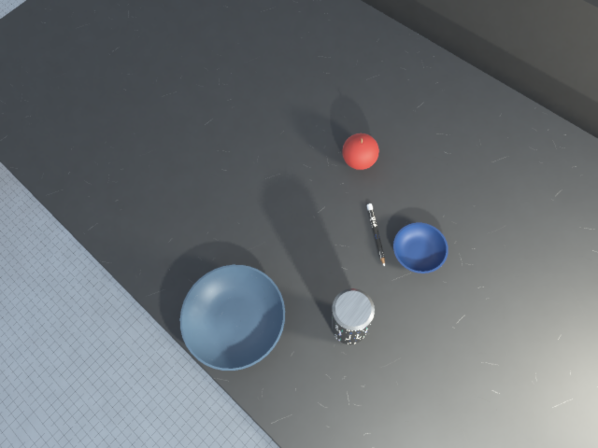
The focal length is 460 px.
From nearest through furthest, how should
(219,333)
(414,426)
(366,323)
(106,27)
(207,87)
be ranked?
(366,323), (414,426), (219,333), (207,87), (106,27)

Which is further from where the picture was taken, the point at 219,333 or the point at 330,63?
the point at 330,63

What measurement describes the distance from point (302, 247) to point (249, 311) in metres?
0.133

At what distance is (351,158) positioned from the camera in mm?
764

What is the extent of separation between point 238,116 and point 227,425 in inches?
43.37

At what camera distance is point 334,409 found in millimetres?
658

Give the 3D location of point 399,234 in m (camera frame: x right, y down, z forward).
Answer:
(0.159, 0.017, 0.730)

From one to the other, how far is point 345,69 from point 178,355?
117.6 centimetres

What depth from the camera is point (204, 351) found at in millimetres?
680

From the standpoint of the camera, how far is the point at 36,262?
179.5cm

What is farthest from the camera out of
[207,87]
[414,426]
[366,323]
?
[207,87]

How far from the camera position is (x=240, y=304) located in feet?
2.364

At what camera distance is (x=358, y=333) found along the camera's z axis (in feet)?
1.967

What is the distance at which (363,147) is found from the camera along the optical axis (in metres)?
0.756

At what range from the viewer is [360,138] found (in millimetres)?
762

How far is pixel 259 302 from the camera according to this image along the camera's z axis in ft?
2.360

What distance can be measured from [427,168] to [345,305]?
1.102ft

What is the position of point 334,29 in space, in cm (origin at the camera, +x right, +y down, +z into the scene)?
(7.2, -39.1, 92.8)

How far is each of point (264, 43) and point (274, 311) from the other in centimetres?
54.4

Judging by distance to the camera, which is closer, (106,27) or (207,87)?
(207,87)

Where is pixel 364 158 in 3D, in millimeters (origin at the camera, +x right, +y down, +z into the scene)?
(108, -108, 758)

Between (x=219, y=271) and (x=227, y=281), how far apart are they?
0.024 metres
